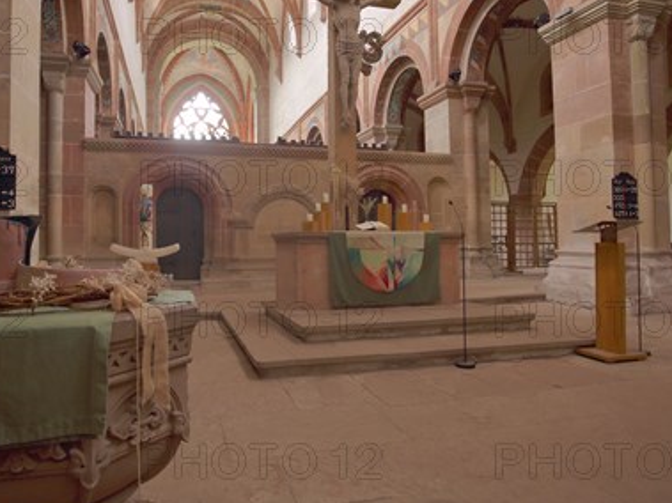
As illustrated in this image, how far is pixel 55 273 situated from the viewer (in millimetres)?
1750

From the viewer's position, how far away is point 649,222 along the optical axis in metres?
7.19

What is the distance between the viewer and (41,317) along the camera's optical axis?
4.66 ft

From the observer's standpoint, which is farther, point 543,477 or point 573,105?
point 573,105

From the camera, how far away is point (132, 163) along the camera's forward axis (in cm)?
964

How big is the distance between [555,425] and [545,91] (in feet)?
50.7

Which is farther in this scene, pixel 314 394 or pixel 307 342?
pixel 307 342

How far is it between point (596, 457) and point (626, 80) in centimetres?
628

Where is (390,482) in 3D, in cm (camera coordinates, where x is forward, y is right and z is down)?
(240, 24, 103)

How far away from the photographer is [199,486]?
2373 millimetres

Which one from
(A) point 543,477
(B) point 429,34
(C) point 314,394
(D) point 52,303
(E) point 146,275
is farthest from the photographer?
(B) point 429,34

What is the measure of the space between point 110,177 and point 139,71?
50.3 ft

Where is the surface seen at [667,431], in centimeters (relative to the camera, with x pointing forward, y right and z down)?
(304, 183, 99)

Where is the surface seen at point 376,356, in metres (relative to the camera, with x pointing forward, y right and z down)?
(4.38, 0.33, 0.86)

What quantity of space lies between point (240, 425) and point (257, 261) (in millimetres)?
7476

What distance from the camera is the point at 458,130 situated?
463 inches

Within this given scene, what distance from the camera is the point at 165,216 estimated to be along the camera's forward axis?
10.3 meters

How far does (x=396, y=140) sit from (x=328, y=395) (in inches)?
480

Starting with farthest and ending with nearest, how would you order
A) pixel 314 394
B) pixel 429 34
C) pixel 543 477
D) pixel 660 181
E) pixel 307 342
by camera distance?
pixel 429 34 → pixel 660 181 → pixel 307 342 → pixel 314 394 → pixel 543 477

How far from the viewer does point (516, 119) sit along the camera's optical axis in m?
17.4

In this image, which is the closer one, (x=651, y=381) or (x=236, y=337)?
(x=651, y=381)

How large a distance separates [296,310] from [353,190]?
71.8 inches

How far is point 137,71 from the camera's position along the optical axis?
71.1 ft
